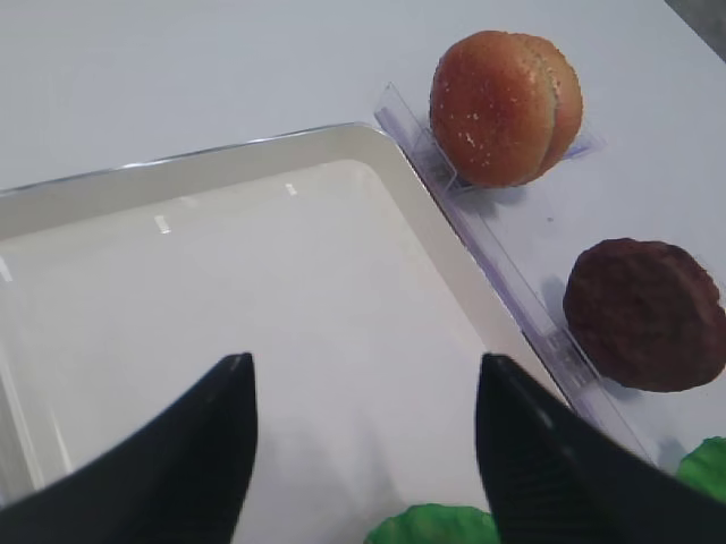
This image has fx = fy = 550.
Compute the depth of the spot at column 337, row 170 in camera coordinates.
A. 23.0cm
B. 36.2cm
B.
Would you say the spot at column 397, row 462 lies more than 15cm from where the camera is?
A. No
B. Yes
B.
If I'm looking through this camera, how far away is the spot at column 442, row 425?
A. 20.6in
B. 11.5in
B.
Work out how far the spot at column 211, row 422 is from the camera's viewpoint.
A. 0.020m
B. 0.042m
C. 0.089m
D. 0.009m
C.
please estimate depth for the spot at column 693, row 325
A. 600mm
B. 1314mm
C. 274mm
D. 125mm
C.
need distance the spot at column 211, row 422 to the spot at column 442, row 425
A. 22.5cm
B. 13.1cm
A.
